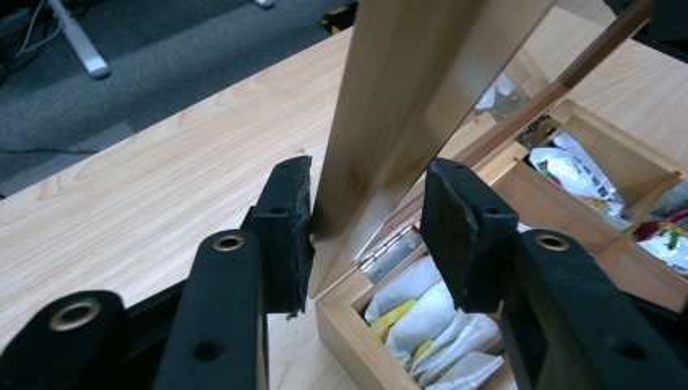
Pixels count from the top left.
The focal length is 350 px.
Could you check if the surface at (158, 286) is closer to the camera than 13 centimetres? Reply YES or NO.
Answer: NO
Could you check if the surface at (167, 260) is closer to the camera than 40 centimetres? Reply YES or NO.
Answer: YES
Could you check if the surface at (44, 39) is closer to the camera than 110 centimetres? Reply YES or NO.
Answer: NO
